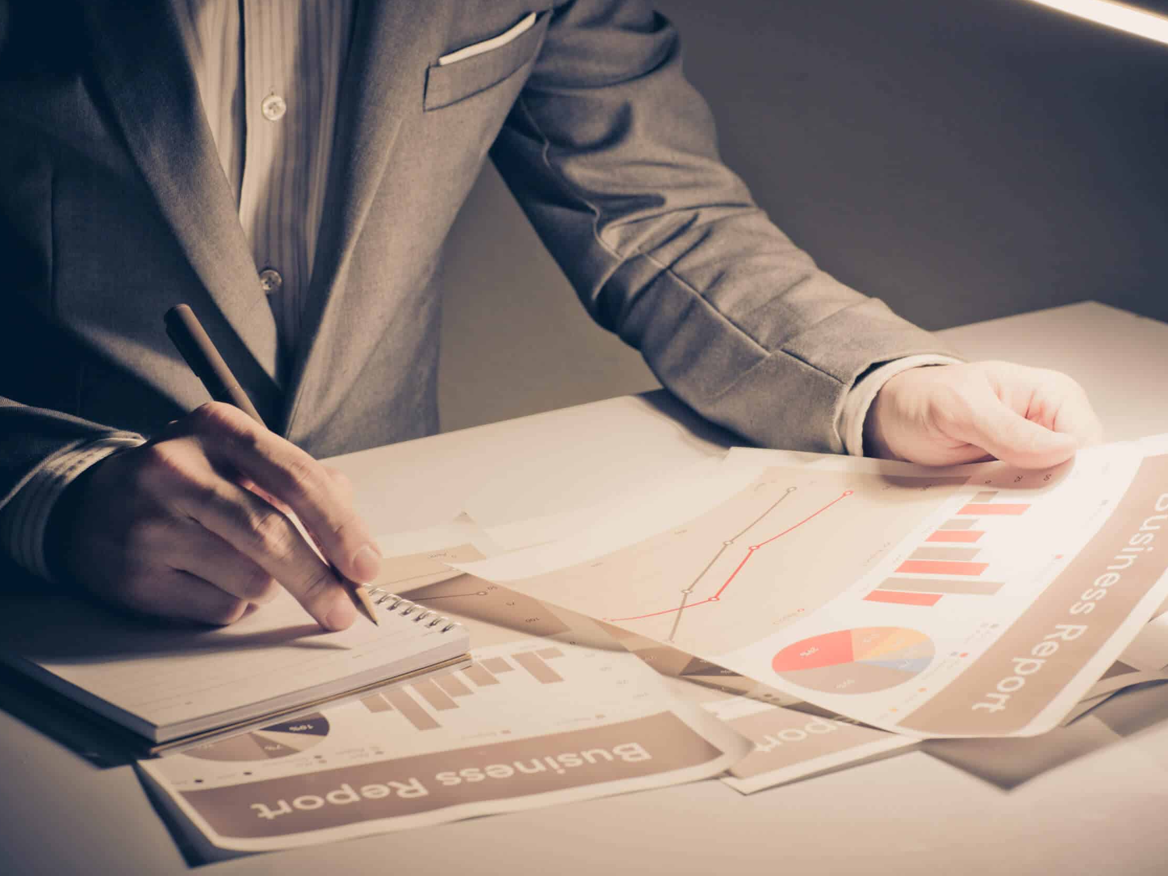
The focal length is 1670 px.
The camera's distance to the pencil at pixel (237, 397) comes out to sixty-five centimetres.
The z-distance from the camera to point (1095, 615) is fifty-nine centimetres.
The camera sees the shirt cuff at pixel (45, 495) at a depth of sixty-four centimetres.
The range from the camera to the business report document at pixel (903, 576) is sixty-four centimetres.
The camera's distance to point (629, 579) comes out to sixty-five centimetres.
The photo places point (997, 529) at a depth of sixty-six centimetres.
